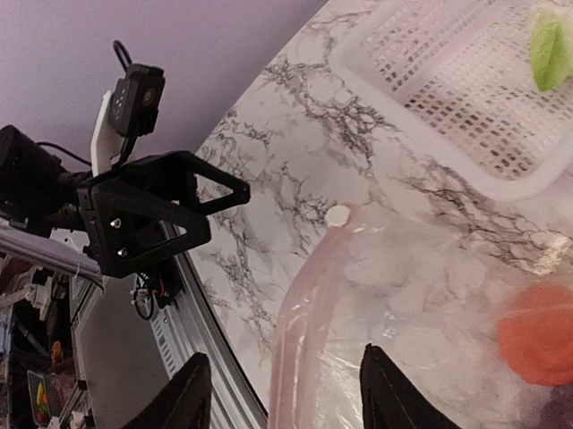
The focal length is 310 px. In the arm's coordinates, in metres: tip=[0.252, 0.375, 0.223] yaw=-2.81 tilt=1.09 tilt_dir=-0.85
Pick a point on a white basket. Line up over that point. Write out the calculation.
White basket: pixel (440, 66)
Going straight down, the gripper lands at: (418, 357)
Error right in the picture ≈ 0.117 m
Error up in the picture ≈ 0.321 m
Picture right, in the arm's axes = (cos(yaw), sin(yaw)) = (cos(-2.81), sin(-2.81)) = (-0.946, -0.326)
Picture up, in the arm's axes = (-sin(yaw), cos(yaw)) = (0.326, -0.946)
Move = error right × picture right + error up × picture up = 0.117 × (-0.946, -0.326) + 0.321 × (0.326, -0.946) = (-0.006, -0.342) m
Target = tip + move = (0.252, 0.375) + (-0.006, -0.342) = (0.246, 0.033) m
Distance to move = √((-0.006)² + (-0.342)²) = 0.342 m
Lined up before moving (within 0.02 m)? 0.342 ≥ 0.02, so no
